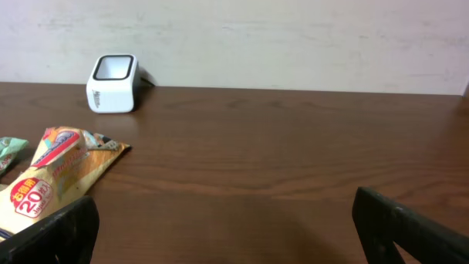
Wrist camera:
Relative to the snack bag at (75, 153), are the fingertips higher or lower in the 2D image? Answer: lower
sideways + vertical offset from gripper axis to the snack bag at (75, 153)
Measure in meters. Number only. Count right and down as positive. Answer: (-0.180, 0.090)
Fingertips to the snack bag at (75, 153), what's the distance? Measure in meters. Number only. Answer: 0.278
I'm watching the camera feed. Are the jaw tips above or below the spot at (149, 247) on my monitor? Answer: above
